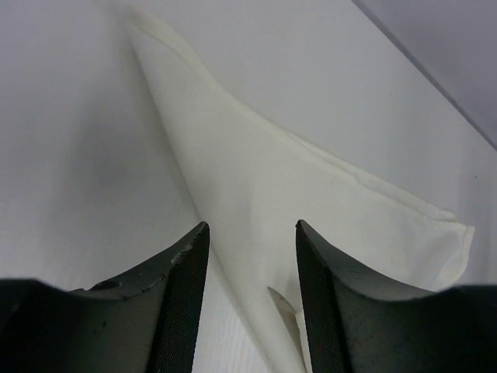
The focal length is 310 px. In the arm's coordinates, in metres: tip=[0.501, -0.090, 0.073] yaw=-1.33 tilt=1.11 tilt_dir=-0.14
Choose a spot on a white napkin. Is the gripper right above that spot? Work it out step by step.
White napkin: at (256, 179)
Where the gripper would land: (197, 224)
Gap right in the picture: about 0.047 m
Gap up in the picture: about 0.032 m
Picture right, in the arm's axes = (cos(yaw), sin(yaw)) = (cos(-1.33), sin(-1.33)) = (0.238, -0.971)
Picture up, in the arm's axes = (-sin(yaw), cos(yaw)) = (0.971, 0.238)
Move = gap right * picture right + gap up * picture up = 0.047 * (0.238, -0.971) + 0.032 * (0.971, 0.238) = (0.042, -0.038) m
Goal = tip + move = (0.501, -0.090) + (0.042, -0.038) = (0.543, -0.128) m
Distance to move = sqrt(0.042^2 + (-0.038)^2) = 0.057 m
Lined up (within 0.02 m)? 0.057 >= 0.02, so no
